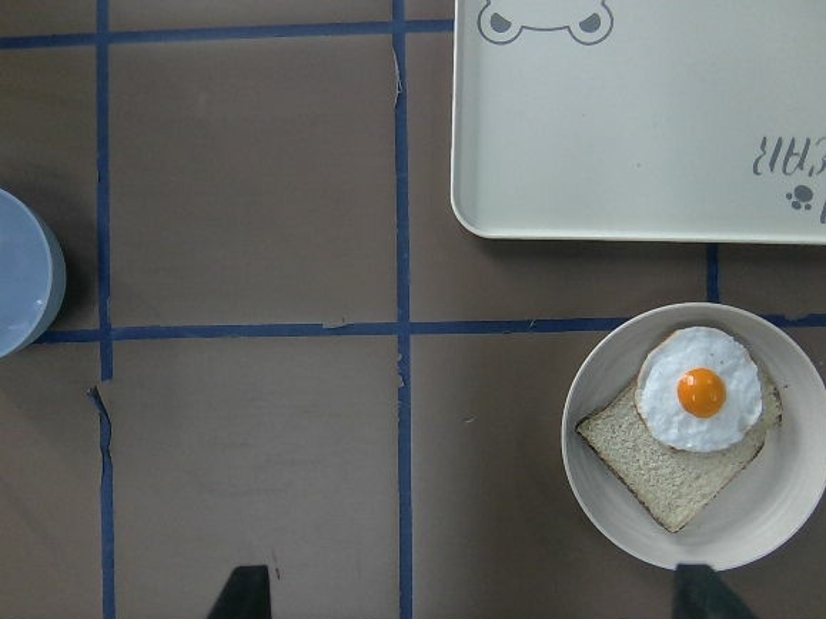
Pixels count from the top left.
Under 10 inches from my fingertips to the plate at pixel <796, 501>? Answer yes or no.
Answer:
No
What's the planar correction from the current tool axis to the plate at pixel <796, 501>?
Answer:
10.6 inches right, then 3.8 inches down
